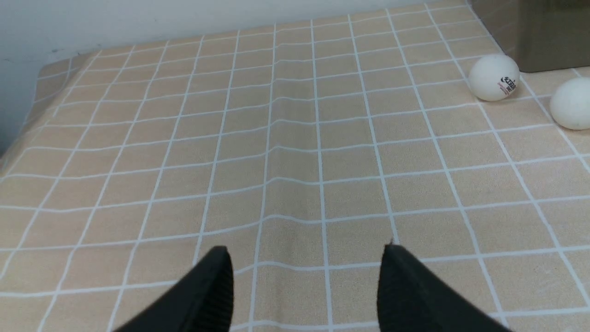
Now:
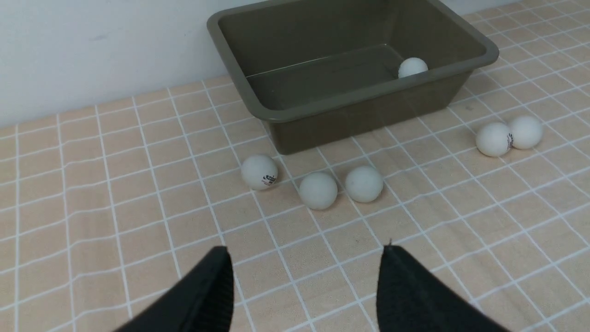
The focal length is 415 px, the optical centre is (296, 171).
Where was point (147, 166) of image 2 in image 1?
[356, 70]
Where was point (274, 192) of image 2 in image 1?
[509, 106]
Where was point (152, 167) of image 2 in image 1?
[360, 71]
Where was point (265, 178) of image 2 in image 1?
[503, 80]
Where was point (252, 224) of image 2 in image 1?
[476, 134]
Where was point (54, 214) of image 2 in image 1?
[260, 98]
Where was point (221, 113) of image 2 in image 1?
[445, 31]
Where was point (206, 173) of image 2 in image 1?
[421, 81]
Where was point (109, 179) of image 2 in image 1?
[316, 77]
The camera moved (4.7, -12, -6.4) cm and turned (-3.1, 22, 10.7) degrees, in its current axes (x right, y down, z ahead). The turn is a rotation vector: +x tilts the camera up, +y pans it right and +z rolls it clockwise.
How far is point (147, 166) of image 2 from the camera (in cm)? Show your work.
Match in image 1: (356, 70)
Lens distortion: small
Without the rotation = (356, 70) rotated by (3.1, -22, -10.7) degrees = (172, 48)
Disparity in y = 48 − 166 = -118 px
Pixels from centre = 48 − 171 = -123 px
Depth = (focal length × move down − pixels from centre × move ahead) ÷ disparity = (415 × (-12) − (-123) × (-6.4)) ÷ (-118) = (-4980 − 787.2) ÷ (-118) = -5767.2 ÷ (-118) = 48.9 cm
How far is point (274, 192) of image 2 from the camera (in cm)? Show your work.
Match in image 1: (509, 106)
Lens distortion: small
Without the rotation = (509, 106) rotated by (3.1, -22, -10.7) degrees = (320, 70)
Disparity in y = 70 − 192 = -122 px
Pixels from centre = 70 − 171 = -101 px
Depth = (focal length × move down − pixels from centre × move ahead) ÷ disparity = (415 × (-12) − (-101) × (-6.4)) ÷ (-122) = (-4980 − 646.4) ÷ (-122) = -5626.4 ÷ (-122) = 46.1 cm
